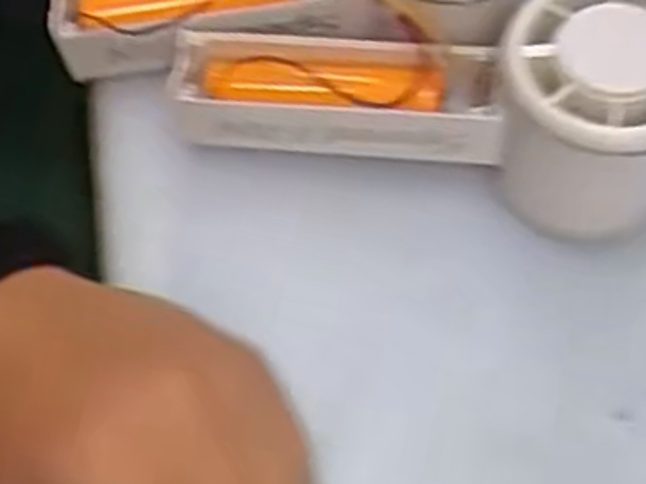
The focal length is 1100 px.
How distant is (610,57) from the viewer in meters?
0.301

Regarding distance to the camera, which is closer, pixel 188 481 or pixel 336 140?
pixel 188 481

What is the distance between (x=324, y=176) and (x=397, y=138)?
2.9 centimetres

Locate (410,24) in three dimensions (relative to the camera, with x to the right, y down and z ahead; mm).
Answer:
(25, -63, 322)

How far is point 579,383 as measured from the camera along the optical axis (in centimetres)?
32.4

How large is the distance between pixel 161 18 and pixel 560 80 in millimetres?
123

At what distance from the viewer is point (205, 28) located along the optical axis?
33.5 centimetres

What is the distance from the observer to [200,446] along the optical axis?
24.5 cm

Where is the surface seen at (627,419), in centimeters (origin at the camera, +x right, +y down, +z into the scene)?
(8.6, 5.0, 32.3)

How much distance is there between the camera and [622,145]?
29.3 cm

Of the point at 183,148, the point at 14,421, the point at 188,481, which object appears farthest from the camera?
the point at 183,148

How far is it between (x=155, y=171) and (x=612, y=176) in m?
0.142

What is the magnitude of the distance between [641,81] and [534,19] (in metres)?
0.035

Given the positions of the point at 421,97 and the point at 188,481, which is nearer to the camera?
the point at 188,481

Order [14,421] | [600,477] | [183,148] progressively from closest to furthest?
[14,421] < [600,477] < [183,148]

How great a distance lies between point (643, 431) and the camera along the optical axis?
0.322m

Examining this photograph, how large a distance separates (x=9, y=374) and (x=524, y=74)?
0.159 meters

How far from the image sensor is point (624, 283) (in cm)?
33.6

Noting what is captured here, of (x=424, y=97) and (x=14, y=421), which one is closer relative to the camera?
(x=14, y=421)

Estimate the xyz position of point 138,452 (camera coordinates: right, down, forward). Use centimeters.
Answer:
(-4.0, 4.6, 23.7)

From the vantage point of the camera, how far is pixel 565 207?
1.114 feet

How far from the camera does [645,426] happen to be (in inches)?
12.69

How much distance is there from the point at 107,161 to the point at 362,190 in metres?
0.084
